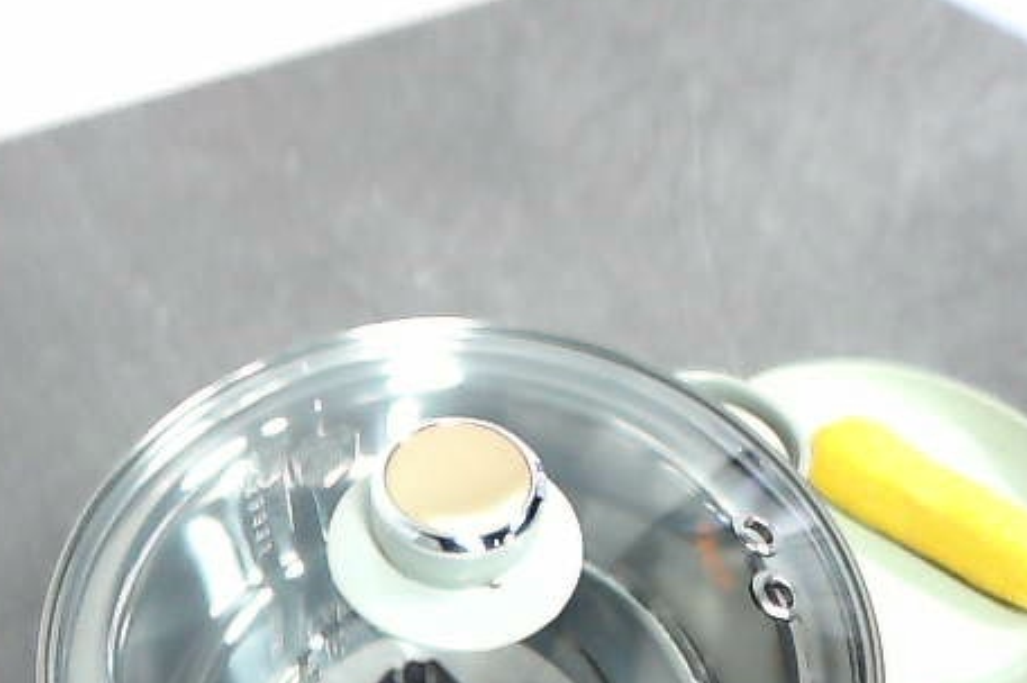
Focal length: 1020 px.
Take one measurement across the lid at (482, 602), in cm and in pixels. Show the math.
True size ≈ 24.6 cm
Endpoints: (50, 601), (864, 604)
Size in pixels = √((864 - 50)² + (604 - 601)²) = 814 px
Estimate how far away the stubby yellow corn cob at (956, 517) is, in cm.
45.2
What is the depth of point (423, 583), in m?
0.273
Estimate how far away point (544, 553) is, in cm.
27.7
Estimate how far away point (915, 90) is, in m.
0.759
